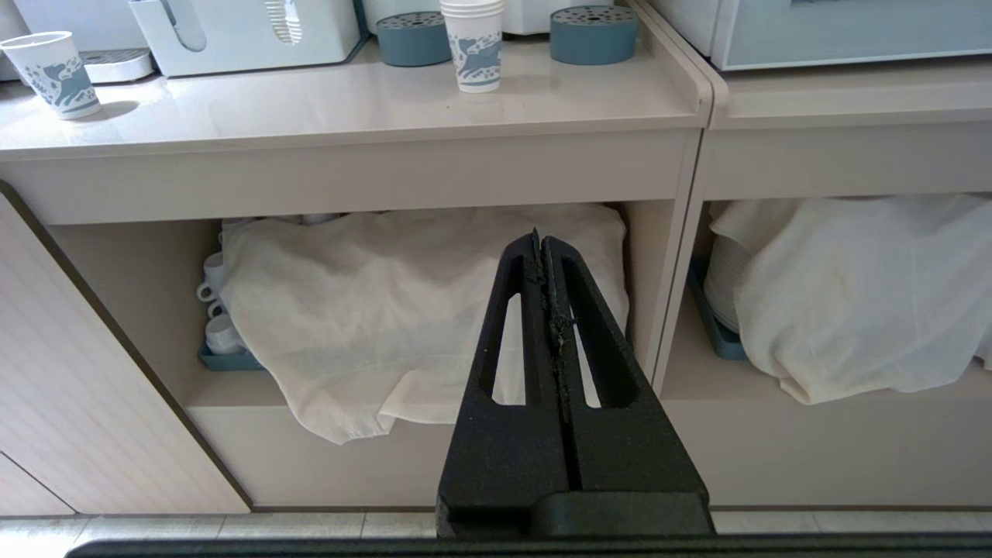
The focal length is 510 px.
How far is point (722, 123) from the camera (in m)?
0.53
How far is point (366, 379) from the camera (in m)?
0.89
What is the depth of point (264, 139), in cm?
55.2
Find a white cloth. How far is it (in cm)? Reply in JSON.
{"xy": [356, 291], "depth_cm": 84.1}
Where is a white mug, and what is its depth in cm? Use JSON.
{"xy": [225, 343], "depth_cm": 91.8}
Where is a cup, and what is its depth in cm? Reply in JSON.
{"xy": [43, 53], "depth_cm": 58.6}
